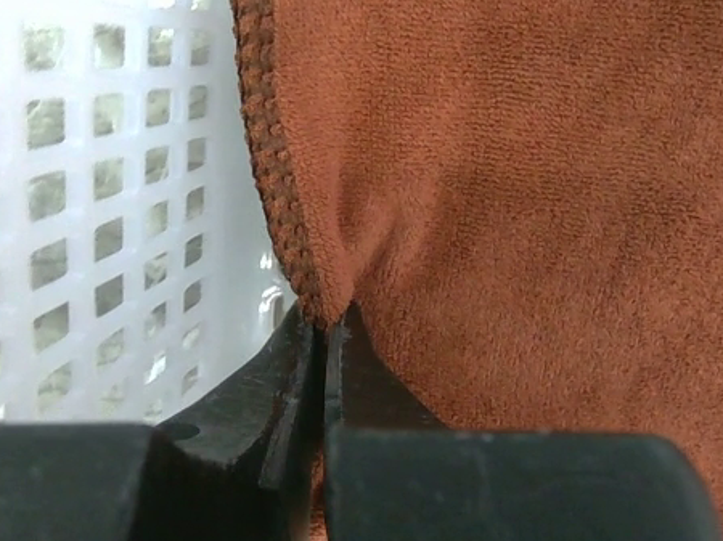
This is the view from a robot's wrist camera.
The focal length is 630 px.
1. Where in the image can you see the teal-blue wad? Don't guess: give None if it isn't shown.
None
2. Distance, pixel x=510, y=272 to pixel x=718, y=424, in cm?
The distance is about 5.7 centimeters.
